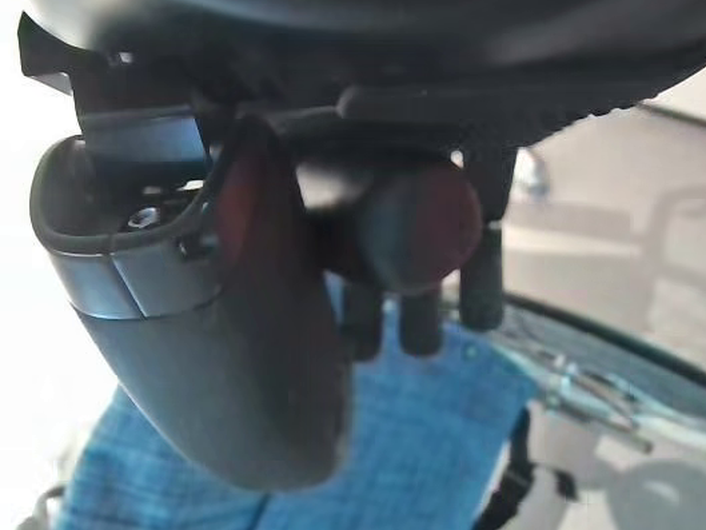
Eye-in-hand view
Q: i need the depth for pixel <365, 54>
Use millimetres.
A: 50 mm.
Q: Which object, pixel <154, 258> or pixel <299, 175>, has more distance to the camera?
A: Pixel <299, 175>.
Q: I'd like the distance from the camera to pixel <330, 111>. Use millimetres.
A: 69 mm.
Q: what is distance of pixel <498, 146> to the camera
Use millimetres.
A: 76 mm.
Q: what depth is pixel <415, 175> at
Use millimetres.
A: 73 mm.
